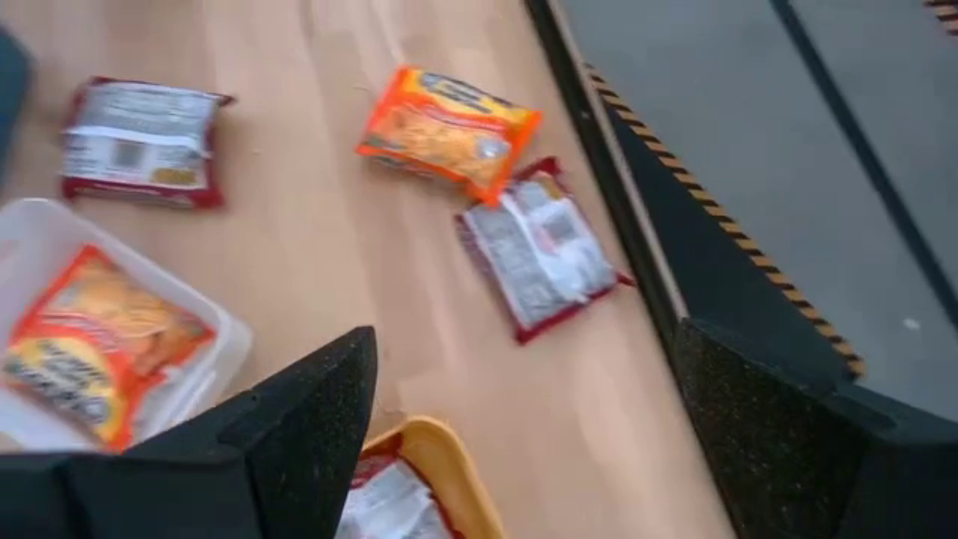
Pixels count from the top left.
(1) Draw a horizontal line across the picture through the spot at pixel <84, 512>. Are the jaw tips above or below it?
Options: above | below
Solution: above
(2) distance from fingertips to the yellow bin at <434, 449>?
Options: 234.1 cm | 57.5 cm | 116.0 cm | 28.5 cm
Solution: 28.5 cm
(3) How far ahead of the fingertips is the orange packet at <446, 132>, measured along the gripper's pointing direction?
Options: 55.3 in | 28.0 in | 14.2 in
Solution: 14.2 in
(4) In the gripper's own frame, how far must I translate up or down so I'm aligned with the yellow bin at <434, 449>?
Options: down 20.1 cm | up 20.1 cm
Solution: down 20.1 cm
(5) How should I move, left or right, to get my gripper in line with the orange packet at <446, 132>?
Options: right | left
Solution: left
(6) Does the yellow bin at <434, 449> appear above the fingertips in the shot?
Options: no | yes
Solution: no
